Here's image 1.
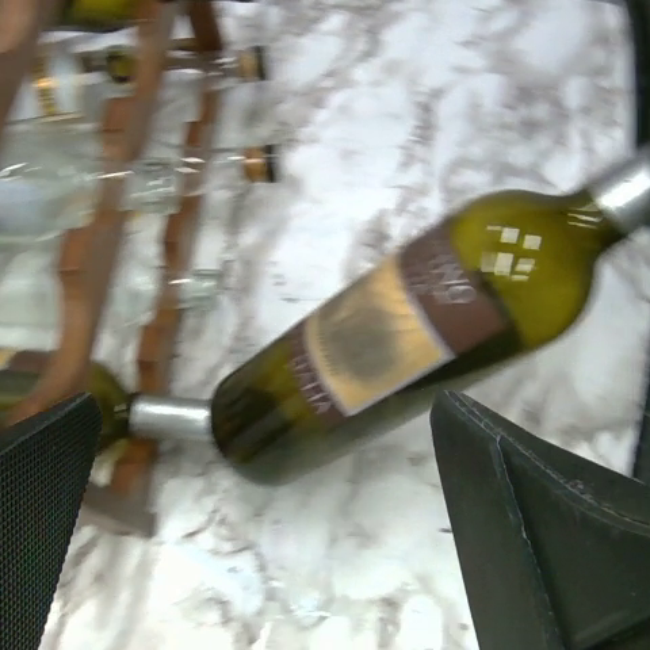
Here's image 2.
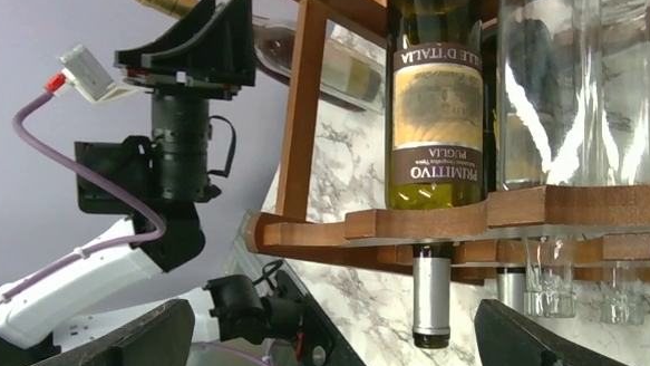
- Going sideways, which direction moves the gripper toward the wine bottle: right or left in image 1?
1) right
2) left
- 1
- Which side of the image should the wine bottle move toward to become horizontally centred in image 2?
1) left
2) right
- 1
